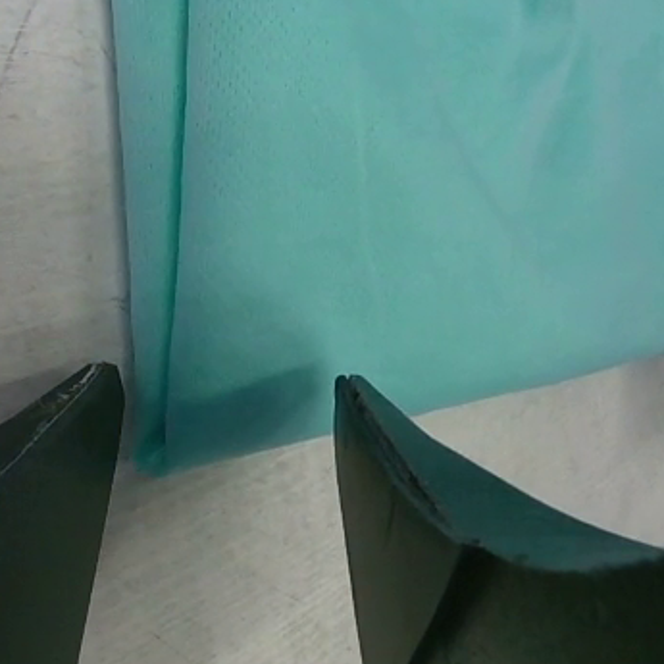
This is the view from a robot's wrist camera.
fingertip plane to the teal cloth at [426, 60] (cm):
7.7
L/R of the teal cloth at [426, 60] w.r.t. gripper:
right
